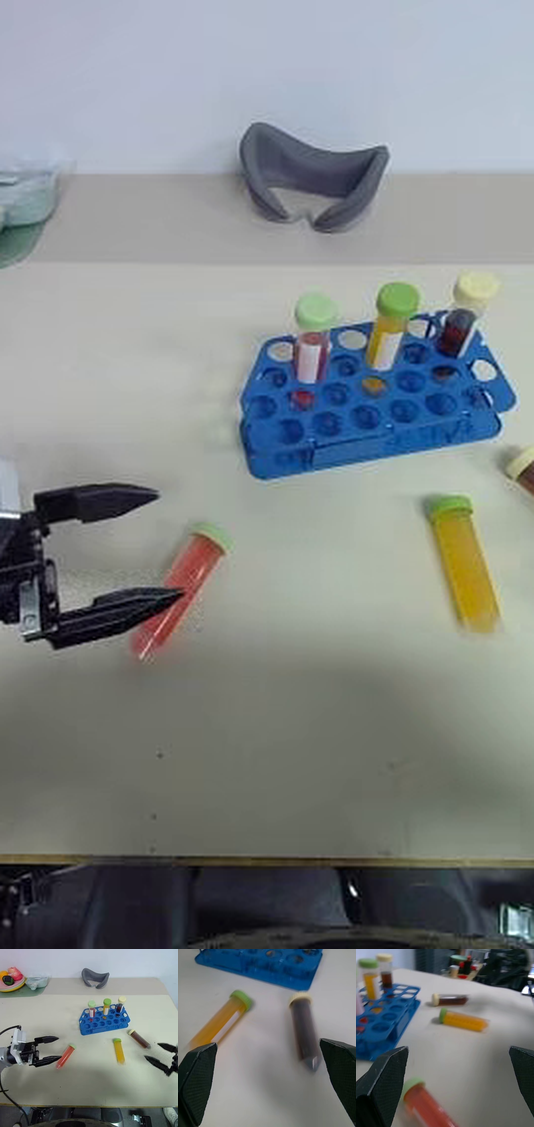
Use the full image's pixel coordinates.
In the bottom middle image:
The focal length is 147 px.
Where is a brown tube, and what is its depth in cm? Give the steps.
Pixel: (303, 1030)
Edge pixels: (294, 1034), (315, 1030)
Size in the image = √((315 - 294)² + (1034 - 1030)²) = 21 px
Actual size ≈ 2.7 cm
Distance from the camera = focal length · actual size / size in the image = 147 · 2.7 / 21 = 18.9 cm
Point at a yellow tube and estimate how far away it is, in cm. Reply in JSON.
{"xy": [221, 1021], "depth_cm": 20.5}
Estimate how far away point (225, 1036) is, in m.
0.215
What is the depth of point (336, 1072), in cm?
8.0
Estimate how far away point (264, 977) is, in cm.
26.6
